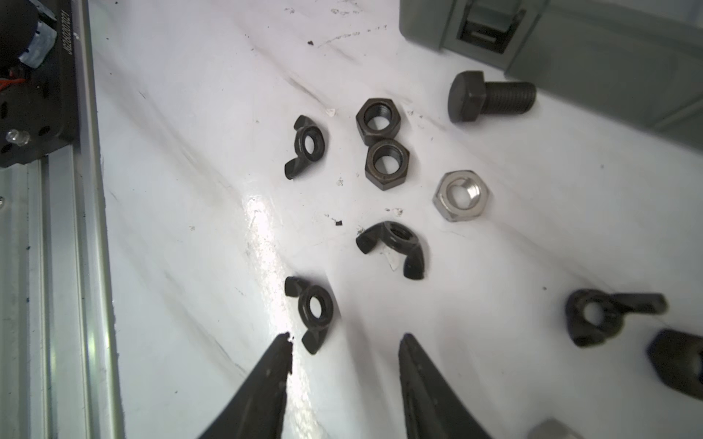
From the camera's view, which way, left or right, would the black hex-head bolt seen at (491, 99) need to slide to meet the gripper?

Left

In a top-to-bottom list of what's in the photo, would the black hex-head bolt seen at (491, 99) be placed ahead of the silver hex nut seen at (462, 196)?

Yes

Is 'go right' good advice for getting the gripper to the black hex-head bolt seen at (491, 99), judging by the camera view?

Yes

